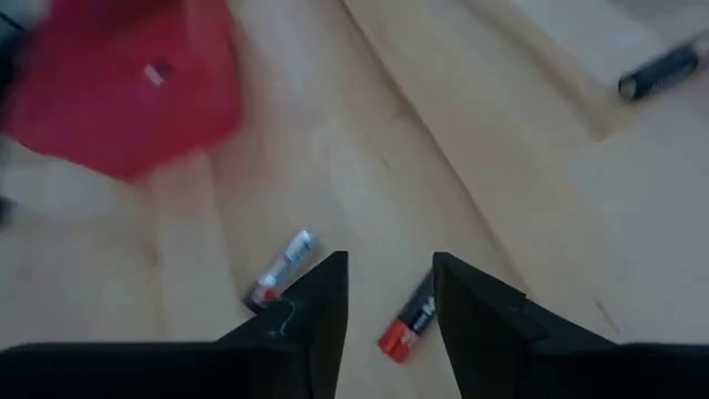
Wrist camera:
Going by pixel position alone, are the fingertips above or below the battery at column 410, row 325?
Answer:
above
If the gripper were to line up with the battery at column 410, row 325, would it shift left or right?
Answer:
right
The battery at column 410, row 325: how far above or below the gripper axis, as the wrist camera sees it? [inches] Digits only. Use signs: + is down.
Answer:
2.0
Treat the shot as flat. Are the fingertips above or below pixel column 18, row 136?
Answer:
below
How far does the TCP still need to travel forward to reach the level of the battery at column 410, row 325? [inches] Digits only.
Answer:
1.4
